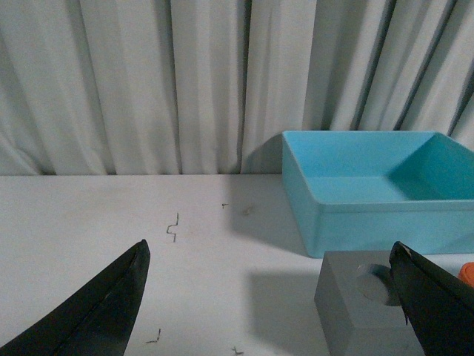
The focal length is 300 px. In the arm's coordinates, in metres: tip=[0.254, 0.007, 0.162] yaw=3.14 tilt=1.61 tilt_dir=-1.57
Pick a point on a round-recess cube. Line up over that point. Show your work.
Round-recess cube: pixel (363, 312)
Where the gripper would land: below the image
Gap right in the image ≈ 0.107 m
Gap up in the image ≈ 0.092 m
Image right, in the arm's axes = (cos(yaw), sin(yaw)) = (cos(3.14), sin(3.14)) = (-1.000, 0.002)
Image up, in the arm's axes = (-sin(yaw), cos(yaw)) = (-0.002, -1.000)
Move = gap right × image right + gap up × image up = 0.107 × (-1.000, 0.002) + 0.092 × (-0.002, -1.000) = (-0.107, -0.092) m
Goal = tip + move = (0.254, 0.007) + (-0.107, -0.092) = (0.147, -0.085) m
Length of the move = √((-0.107)² + (-0.092)²) = 0.141 m
Lined up before moving (within 0.02 m)? 0.141 ≥ 0.02, so no
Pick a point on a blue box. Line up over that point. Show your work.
Blue box: pixel (370, 215)
Where the gripper would land: below the image
Gap right in the image ≈ 0.166 m
Gap up in the image ≈ 0.227 m
Image right, in the arm's axes = (cos(yaw), sin(yaw)) = (cos(3.14), sin(3.14)) = (-1.000, 0.002)
Image up, in the arm's axes = (-sin(yaw), cos(yaw)) = (-0.002, -1.000)
Move = gap right × image right + gap up × image up = 0.166 × (-1.000, 0.002) + 0.227 × (-0.002, -1.000) = (-0.166, -0.227) m
Goal = tip + move = (0.254, 0.007) + (-0.166, -0.227) = (0.088, -0.220) m
Length of the move = √((-0.166)² + (-0.227)²) = 0.281 m
Lined up before moving (within 0.02 m)? 0.281 ≥ 0.02, so no
